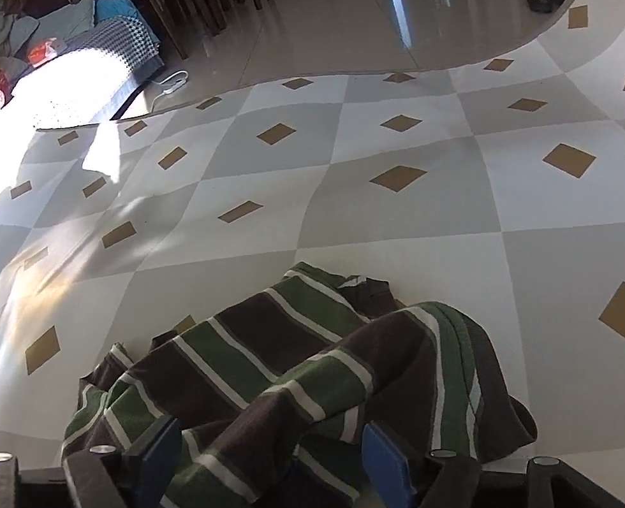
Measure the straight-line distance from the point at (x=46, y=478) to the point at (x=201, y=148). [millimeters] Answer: 646 mm
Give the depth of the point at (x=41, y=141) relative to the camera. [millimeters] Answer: 901 mm
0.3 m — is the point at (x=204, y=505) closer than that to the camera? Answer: yes
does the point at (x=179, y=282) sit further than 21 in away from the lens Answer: no
